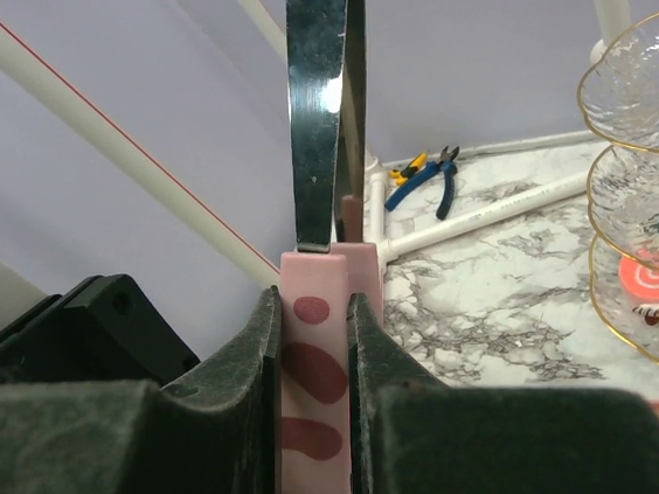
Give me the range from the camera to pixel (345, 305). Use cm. around 13.2 cm
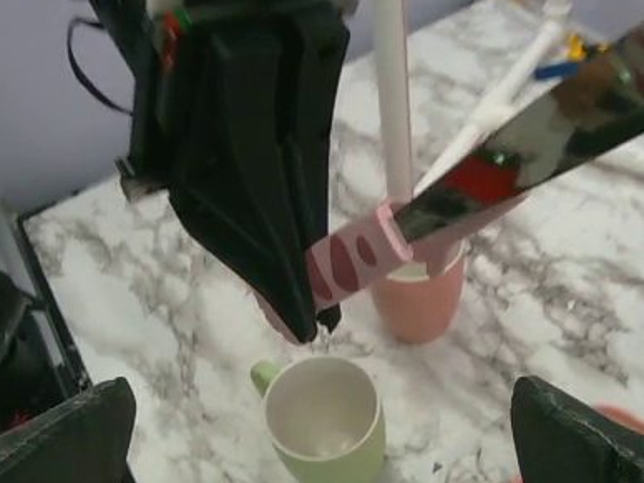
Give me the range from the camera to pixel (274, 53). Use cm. around 21.7 cm
